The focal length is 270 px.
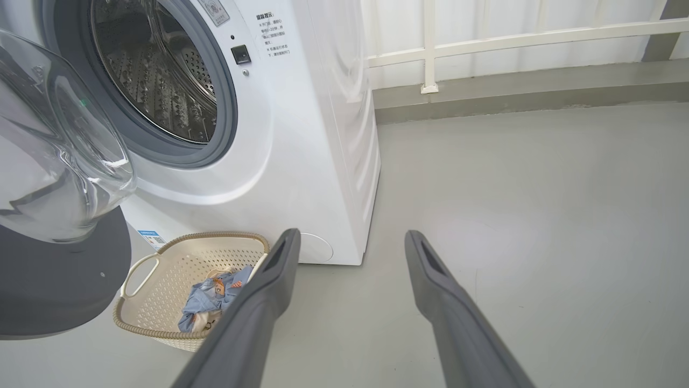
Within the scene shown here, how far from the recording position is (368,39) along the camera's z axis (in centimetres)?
107.0

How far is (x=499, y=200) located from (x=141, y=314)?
84.1 cm

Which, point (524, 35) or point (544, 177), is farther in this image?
point (524, 35)

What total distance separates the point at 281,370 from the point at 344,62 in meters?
0.553

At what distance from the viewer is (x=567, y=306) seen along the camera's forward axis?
0.444 m

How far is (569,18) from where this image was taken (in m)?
0.884

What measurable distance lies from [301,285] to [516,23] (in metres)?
1.150

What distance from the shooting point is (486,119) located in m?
1.000

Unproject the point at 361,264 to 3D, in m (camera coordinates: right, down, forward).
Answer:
(0.040, 0.165, 0.607)

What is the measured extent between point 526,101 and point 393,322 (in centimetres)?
94.6

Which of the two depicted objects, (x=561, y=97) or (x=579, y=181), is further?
(x=561, y=97)

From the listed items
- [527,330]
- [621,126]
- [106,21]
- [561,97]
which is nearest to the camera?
[527,330]

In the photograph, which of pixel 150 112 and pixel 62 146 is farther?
pixel 150 112

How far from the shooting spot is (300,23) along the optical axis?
0.307 meters

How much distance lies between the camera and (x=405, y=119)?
1112mm

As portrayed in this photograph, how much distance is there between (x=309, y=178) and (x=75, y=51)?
44.0cm

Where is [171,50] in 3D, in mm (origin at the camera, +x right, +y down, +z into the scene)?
(-437, -360, 659)

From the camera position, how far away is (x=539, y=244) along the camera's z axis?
550mm

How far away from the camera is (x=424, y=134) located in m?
1.013

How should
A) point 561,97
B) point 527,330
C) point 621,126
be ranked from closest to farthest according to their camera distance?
point 527,330
point 621,126
point 561,97

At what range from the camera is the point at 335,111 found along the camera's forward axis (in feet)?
1.367

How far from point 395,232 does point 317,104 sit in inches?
16.01

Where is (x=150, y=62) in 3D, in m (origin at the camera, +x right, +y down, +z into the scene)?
(-0.464, -0.314, 0.625)
